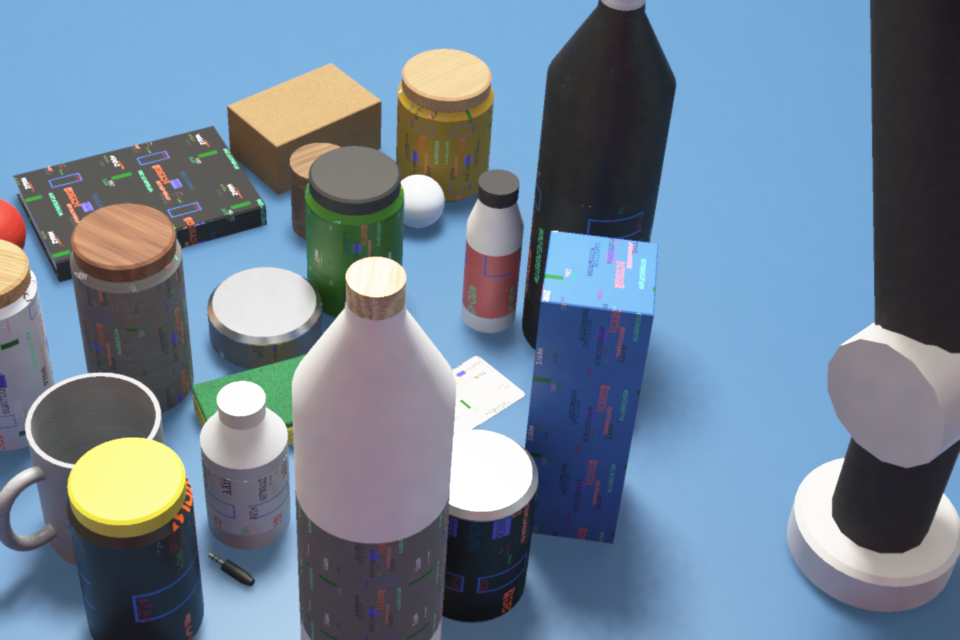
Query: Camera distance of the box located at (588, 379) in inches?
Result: Approximately 38.1 inches.
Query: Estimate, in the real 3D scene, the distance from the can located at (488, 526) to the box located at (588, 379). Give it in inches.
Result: Approximately 4.3 inches.
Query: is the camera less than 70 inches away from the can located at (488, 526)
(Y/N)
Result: Y
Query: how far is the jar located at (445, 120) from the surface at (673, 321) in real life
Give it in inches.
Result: roughly 9.6 inches
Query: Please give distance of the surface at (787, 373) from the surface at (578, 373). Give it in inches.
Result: Estimated: 11.6 inches.
